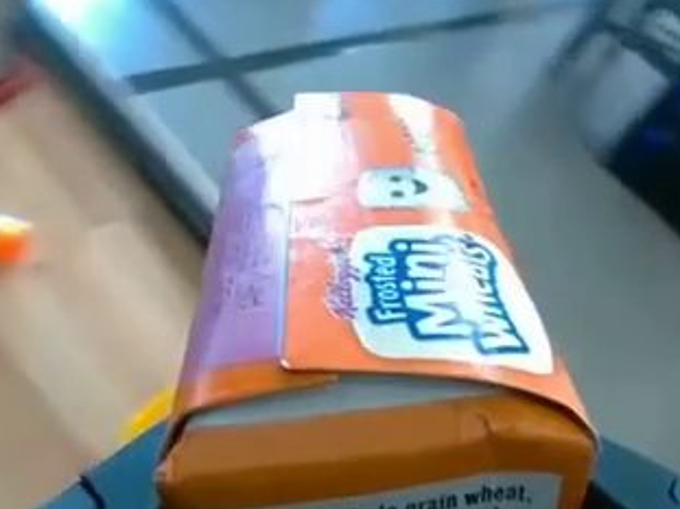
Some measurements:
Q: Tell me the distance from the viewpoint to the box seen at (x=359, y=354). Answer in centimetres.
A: Roughly 7.0 centimetres.
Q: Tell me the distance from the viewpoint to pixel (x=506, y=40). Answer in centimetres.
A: Roughly 295.2 centimetres.
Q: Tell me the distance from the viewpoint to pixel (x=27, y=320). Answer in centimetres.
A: Roughly 36.0 centimetres.
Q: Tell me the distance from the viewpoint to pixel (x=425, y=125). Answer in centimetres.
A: Roughly 11.2 centimetres.
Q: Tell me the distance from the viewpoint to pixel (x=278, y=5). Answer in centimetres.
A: Roughly 238.8 centimetres.
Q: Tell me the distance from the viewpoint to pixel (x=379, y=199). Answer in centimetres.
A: Roughly 9.2 centimetres.
